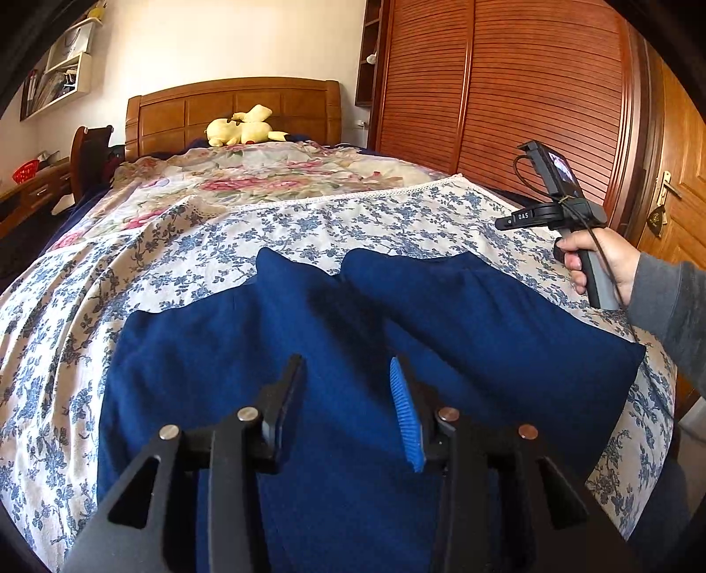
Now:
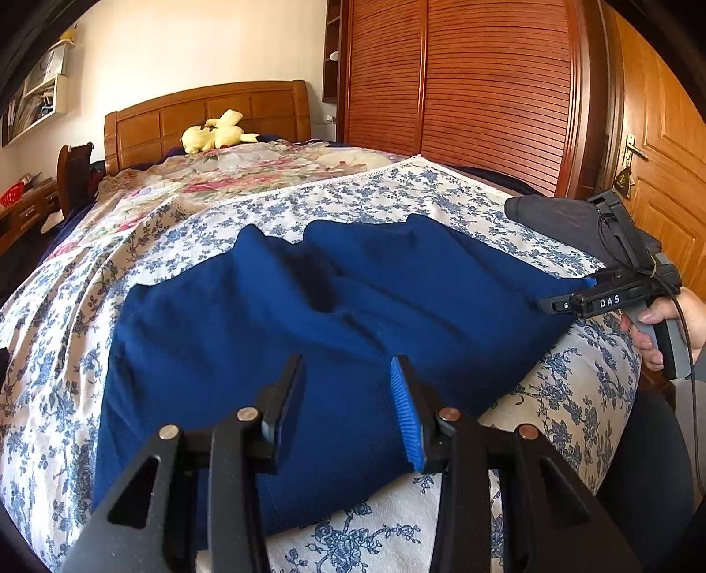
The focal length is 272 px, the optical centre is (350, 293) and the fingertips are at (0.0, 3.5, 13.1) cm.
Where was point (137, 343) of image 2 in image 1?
[134, 403]
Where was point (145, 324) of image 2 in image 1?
[145, 375]
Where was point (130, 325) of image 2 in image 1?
[127, 372]
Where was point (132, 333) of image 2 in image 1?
[128, 386]
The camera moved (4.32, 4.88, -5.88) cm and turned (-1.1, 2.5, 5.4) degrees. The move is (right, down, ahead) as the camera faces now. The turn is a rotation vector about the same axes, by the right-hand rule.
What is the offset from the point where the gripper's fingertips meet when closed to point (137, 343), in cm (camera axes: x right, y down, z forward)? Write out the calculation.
In image 1: (134, 403)
Lens distortion: too large to triangulate
Depth ~ 18.5 cm
Right of the camera ~ -19.2 cm
Down from the camera ~ 4.5 cm
Offset = (right, down, depth) - fingertips = (-19.2, 4.5, 18.5) - (0.0, 3.5, 13.1) = (-19.2, 1.0, 5.4) cm
Would closing now pinch that exact spot? no
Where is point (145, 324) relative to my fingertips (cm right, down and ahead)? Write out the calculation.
In image 1: (145, 375)
Lens distortion: too large to triangulate
Depth ~ 20.7 cm
Right of the camera ~ -19.9 cm
Down from the camera ~ 3.0 cm
Offset = (right, down, depth) - fingertips = (-19.9, 3.0, 20.7) - (0.0, 3.5, 13.1) = (-19.9, -0.5, 7.6) cm
Would closing now pinch that exact spot? no
